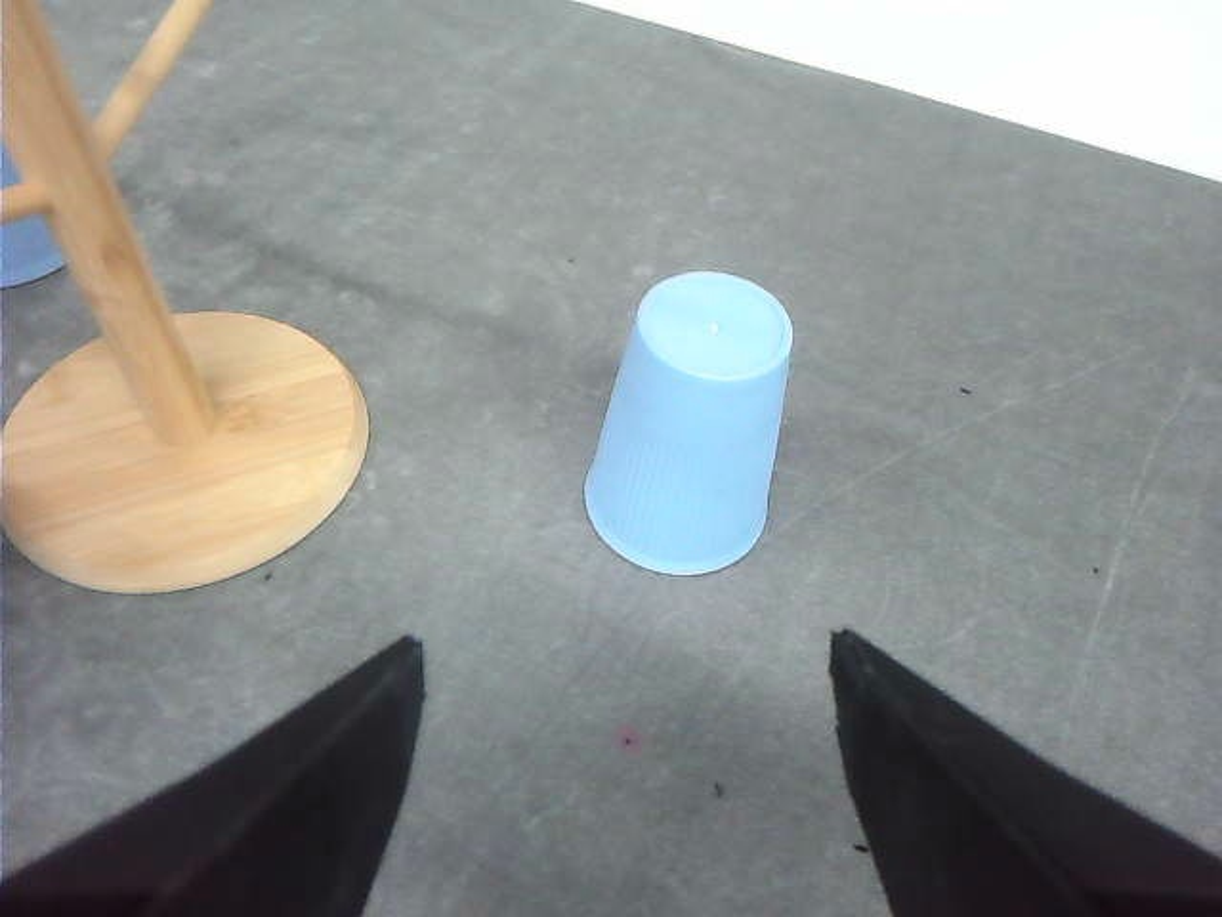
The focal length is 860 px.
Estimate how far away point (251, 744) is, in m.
0.092
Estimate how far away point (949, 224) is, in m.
0.553
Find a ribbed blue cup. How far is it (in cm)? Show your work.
Pixel: (680, 472)
Edge pixels: (664, 572), (710, 274)
Span in the image = √((710 − 664)² + (572 − 274)²) = 302 px
Real span ≈ 12.7 cm
Distance from the camera = focal length × real span / span in the image = 860 × 12.7 / 302 = 36.2 cm
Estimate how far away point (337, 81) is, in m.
0.588
